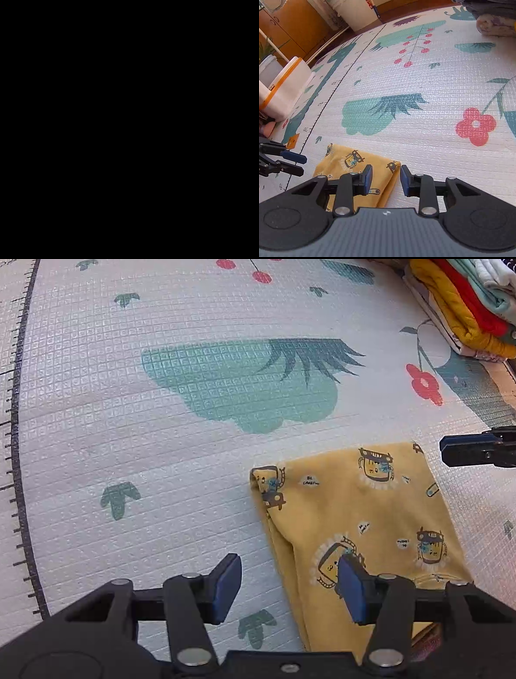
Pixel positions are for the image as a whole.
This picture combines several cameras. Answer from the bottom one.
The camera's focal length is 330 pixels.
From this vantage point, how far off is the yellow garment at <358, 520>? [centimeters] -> ~20 centimeters
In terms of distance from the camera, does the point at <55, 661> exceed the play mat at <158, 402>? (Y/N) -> N
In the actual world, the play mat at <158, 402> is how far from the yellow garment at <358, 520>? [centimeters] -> ~16 centimeters
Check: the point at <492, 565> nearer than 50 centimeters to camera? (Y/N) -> Y
